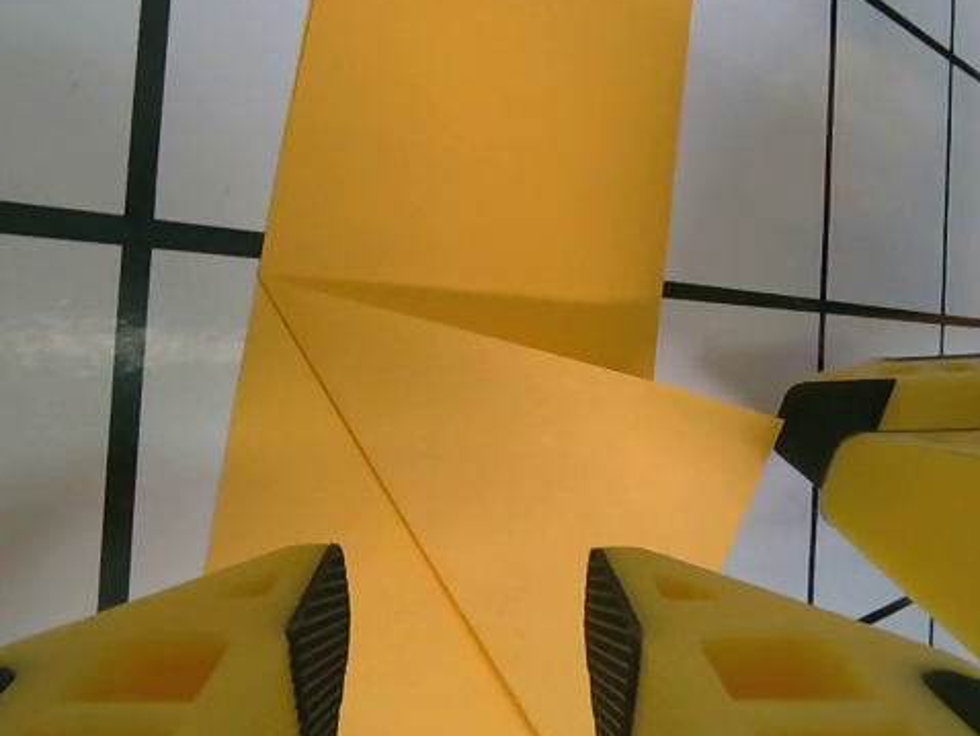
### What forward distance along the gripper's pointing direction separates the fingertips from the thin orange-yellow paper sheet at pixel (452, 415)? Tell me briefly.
About 5.0 cm, forward only.

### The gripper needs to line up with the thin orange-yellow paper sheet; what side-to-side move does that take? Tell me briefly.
Something like 0.2 cm left.

